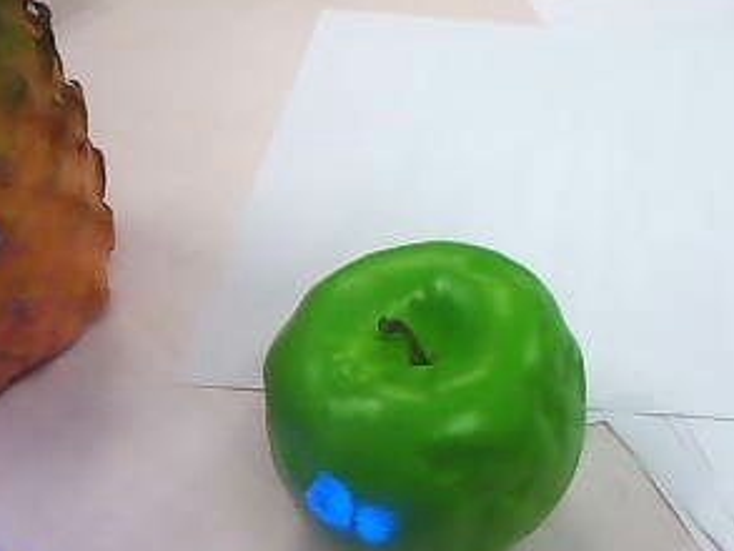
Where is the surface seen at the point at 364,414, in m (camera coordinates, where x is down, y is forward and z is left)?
(0.031, 0.266, 0.000)

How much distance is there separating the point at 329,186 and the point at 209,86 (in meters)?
0.08

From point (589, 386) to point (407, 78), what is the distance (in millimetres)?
175

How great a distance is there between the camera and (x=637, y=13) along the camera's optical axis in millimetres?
493

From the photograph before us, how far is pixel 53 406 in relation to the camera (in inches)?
13.95

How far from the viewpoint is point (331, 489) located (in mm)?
269

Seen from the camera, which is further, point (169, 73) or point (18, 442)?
point (169, 73)

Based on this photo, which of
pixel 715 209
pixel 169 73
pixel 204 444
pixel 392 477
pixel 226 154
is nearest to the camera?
pixel 392 477

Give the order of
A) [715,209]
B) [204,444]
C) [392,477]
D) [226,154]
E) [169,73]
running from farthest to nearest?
[169,73] > [226,154] > [715,209] > [204,444] > [392,477]

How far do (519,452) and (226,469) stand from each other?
10.1 cm

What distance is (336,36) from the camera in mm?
492

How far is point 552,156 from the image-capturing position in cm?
42.2

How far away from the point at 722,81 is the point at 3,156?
0.28m

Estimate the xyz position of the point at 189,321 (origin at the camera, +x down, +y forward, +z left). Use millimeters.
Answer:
(14, 374, 55)

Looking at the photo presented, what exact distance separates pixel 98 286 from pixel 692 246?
193 mm

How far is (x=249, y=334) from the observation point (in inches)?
14.52

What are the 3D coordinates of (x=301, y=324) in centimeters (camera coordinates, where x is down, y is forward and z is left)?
(1.2, 28.6, 1.5)

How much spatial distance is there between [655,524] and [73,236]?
183mm

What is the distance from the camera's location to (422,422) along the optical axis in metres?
0.26

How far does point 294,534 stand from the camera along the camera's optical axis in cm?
31.7

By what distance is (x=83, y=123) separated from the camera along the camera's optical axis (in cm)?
33.9

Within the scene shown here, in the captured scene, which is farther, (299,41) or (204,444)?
(299,41)

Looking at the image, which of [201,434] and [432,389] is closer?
[432,389]
